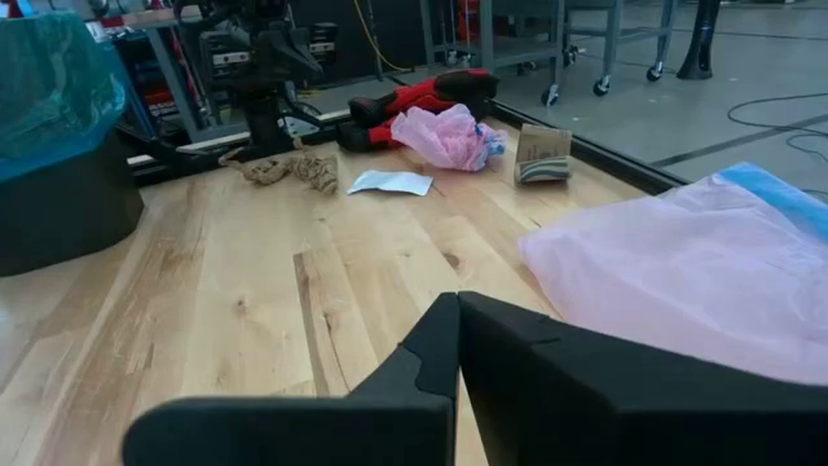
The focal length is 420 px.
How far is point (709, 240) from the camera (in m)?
0.281
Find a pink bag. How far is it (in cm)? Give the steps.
Position in the image: (456, 143)
Edges: (410, 110), (486, 160)
Apparent span = √((486 − 410)² + (160 − 110)²) = 91 px
Actual span ≈ 11.9 cm
Depth = focal length × actual span / apparent span = 420 × 11.9 / 91 = 54.9 cm
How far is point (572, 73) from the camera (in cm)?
403.1
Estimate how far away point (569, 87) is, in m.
3.659
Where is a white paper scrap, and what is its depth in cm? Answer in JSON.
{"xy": [404, 181], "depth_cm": 52.7}
